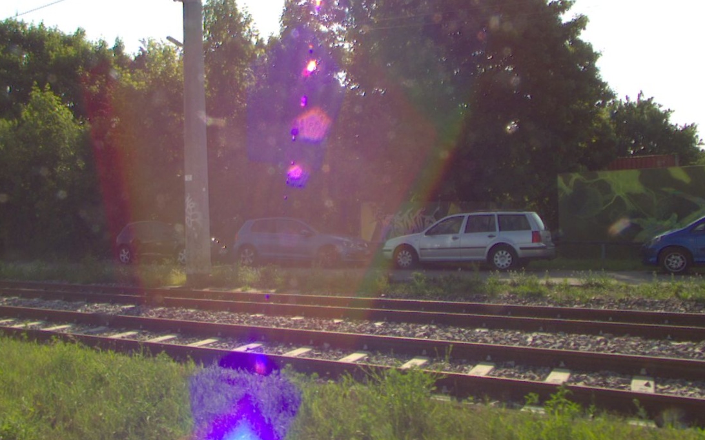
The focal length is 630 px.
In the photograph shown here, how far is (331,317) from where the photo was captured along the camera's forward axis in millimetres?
8952

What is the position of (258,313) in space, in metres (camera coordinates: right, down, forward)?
(-1.42, 1.35, 9.43)

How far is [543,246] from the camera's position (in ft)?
51.7

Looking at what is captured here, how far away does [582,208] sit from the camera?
2471cm

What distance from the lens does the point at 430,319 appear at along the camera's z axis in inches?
327

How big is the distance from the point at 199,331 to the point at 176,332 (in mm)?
320

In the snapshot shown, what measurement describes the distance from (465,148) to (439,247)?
14037 mm

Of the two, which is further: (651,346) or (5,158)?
(5,158)

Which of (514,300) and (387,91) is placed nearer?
(514,300)

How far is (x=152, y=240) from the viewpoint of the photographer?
2035 cm

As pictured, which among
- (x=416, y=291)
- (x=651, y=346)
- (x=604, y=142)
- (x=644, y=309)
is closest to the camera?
(x=651, y=346)

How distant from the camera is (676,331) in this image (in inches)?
285

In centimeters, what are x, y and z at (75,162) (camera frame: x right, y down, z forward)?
(-1137, -228, 2489)

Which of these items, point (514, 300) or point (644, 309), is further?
point (514, 300)

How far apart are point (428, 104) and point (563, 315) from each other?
85.9ft

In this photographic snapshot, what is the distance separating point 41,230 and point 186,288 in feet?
54.8

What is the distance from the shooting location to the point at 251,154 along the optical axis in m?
23.1

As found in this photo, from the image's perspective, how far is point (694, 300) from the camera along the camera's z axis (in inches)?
371

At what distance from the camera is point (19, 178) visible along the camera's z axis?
83.1ft

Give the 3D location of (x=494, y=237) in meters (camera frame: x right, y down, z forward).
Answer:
(3.43, 0.40, 16.15)

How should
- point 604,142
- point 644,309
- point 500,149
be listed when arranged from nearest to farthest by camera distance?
1. point 644,309
2. point 500,149
3. point 604,142

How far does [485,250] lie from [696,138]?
59.4 meters

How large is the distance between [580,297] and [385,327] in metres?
3.62
